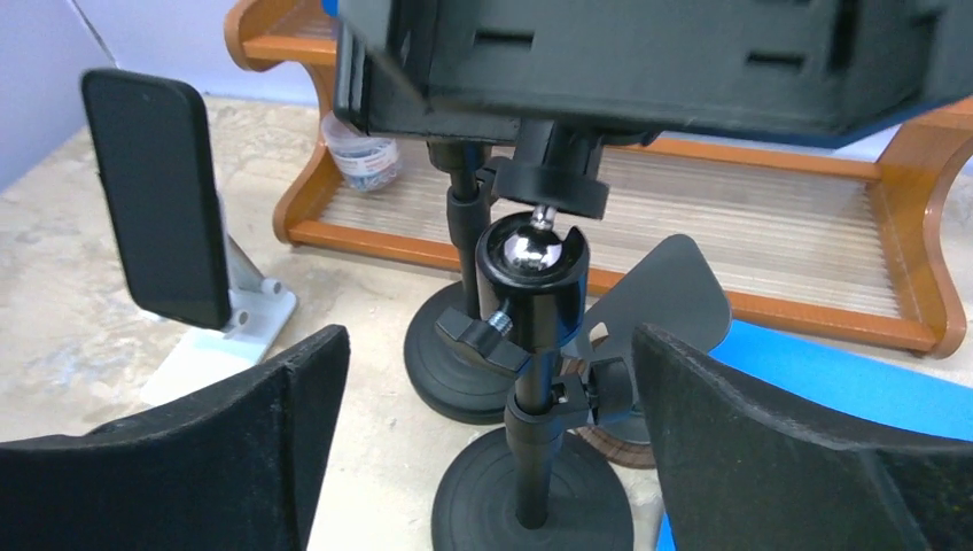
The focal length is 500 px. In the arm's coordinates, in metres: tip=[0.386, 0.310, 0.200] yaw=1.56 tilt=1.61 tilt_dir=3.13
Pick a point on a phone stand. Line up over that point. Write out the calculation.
Phone stand: pixel (211, 355)
Where the gripper would land: (490, 334)
Error right in the picture ≈ -0.215 m
Error up in the picture ≈ 0.106 m, ignoring height (the point only appears below the landing spot because of the viewpoint)
Picture right, in the arm's axes = (cos(yaw), sin(yaw)) = (cos(1.56), sin(1.56)) = (0.011, 1.000)
Picture up, in the arm's axes = (-sin(yaw), cos(yaw)) = (-1.000, 0.011)
Move = error right × picture right + error up × picture up = -0.215 × (0.011, 1.000) + 0.106 × (-1.000, 0.011) = (-0.108, -0.214) m
Goal = tip + move = (0.386, 0.310) + (-0.108, -0.214) = (0.278, 0.096) m
Distance to move = √((-0.108)² + (-0.214)²) = 0.240 m
Already lined up (within 0.02 m)? 0.240 ≥ 0.02, so no
